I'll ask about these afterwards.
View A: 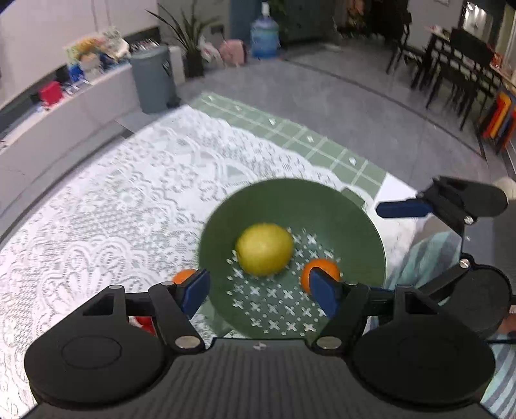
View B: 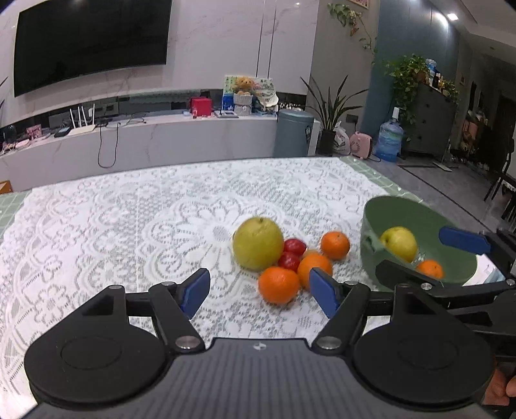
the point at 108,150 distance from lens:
51 inches.
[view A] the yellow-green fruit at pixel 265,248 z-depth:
10 inches.
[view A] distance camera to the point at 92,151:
43 inches.
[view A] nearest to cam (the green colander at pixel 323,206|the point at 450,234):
The point at 450,234.
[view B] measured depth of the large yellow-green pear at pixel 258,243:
11 inches.
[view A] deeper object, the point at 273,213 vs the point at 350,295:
The point at 273,213.
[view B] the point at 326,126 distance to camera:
77 inches.
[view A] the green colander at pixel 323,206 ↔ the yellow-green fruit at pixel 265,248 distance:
4 inches.
